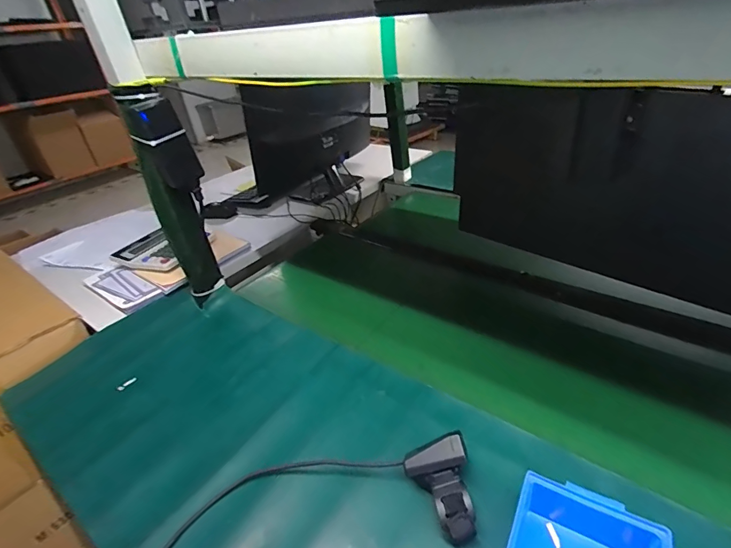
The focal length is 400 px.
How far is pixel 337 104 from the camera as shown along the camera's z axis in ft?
3.542

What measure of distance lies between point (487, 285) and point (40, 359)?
2.652 ft

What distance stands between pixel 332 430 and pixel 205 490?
0.514 feet

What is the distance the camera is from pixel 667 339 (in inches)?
23.44

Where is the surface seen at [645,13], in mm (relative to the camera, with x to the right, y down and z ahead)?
(175, -162, 222)

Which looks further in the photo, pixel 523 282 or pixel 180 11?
pixel 523 282

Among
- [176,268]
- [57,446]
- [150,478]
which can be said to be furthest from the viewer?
[176,268]

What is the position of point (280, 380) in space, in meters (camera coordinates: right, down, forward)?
(-0.125, 0.158, 0.626)

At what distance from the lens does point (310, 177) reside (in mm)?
1221

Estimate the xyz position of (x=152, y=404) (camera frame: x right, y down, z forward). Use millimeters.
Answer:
(-308, 189, 628)

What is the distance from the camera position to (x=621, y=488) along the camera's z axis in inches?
16.62

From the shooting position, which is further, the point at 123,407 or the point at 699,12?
the point at 123,407

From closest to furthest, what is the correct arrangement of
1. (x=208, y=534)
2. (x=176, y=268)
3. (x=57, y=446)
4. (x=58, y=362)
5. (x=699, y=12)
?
(x=699, y=12)
(x=208, y=534)
(x=57, y=446)
(x=58, y=362)
(x=176, y=268)

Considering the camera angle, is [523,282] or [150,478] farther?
[523,282]

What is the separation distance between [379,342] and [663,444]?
406mm

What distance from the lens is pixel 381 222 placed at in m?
0.946

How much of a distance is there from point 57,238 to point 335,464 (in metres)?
1.092

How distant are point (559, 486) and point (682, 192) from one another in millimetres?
444

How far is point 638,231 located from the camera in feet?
1.904

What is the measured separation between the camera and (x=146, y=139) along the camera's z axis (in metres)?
0.623

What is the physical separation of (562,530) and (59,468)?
60.7cm

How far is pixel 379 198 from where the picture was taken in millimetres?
1277

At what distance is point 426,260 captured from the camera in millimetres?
896
